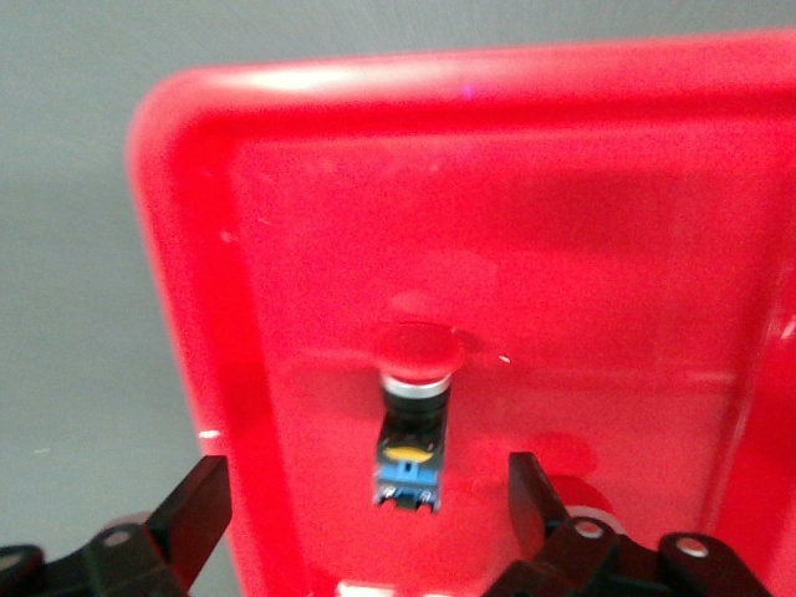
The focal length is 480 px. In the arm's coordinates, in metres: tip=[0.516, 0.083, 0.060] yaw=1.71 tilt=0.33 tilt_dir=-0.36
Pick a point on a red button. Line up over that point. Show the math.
Red button: at (413, 411)
Spot straight below the gripper: (390, 423)
Error right in the image ~ 0.010 m
Error up in the image ~ 0.008 m
Image right, in the arm's axes = (cos(yaw), sin(yaw)) = (cos(1.71), sin(1.71)) = (-0.139, 0.990)
Image up, in the arm's axes = (-sin(yaw), cos(yaw)) = (-0.990, -0.139)
Move = error right * image right + error up * image up = 0.010 * (-0.139, 0.990) + 0.008 * (-0.990, -0.139) = (-0.009, 0.009) m
Target = tip + move = (0.516, 0.083) + (-0.009, 0.009) = (0.507, 0.092) m
Distance to move = sqrt((-0.009)**2 + 0.009**2) = 0.013 m
Lined up to begin with (within 0.02 m)? 0.013 < 0.02, so yes
